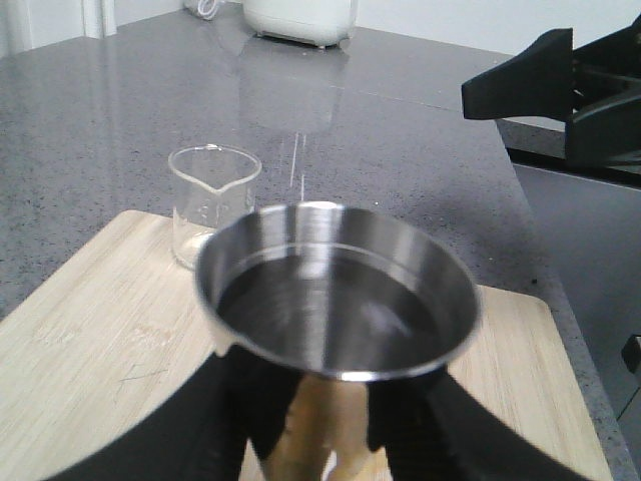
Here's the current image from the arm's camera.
- does the gripper's pointing line pass within 2in of the wooden board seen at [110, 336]
- No
- The wooden board: how far in front of the fingers, along the direction the hand points, in inches?
- Approximately 4.1in
